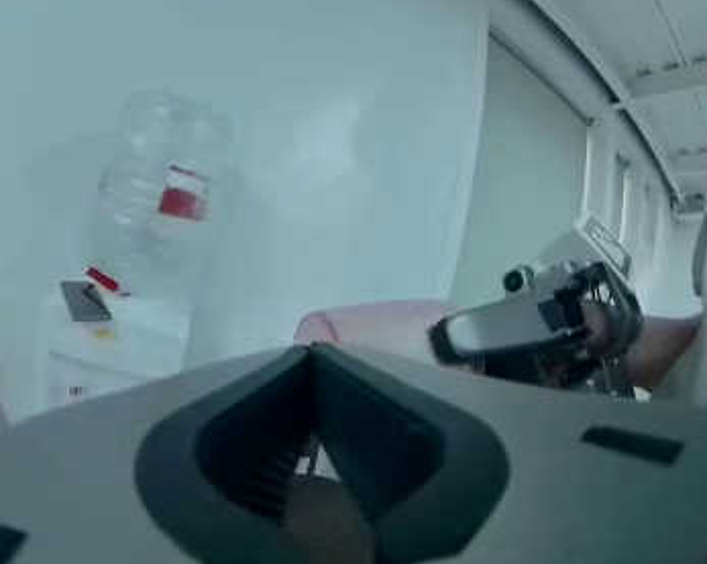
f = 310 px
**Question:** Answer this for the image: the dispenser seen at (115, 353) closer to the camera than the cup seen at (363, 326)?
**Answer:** no

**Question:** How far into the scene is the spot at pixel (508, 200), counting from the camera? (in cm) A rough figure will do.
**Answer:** Its depth is about 165 cm.

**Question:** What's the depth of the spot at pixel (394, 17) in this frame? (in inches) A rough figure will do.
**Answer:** The spot at pixel (394, 17) sits about 37 in away.

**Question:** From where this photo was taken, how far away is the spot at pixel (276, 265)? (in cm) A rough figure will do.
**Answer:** Depth: 95 cm.

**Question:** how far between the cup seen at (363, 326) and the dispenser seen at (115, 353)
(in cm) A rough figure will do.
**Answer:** Best guess: 60 cm.

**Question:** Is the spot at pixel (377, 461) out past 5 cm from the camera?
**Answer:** yes

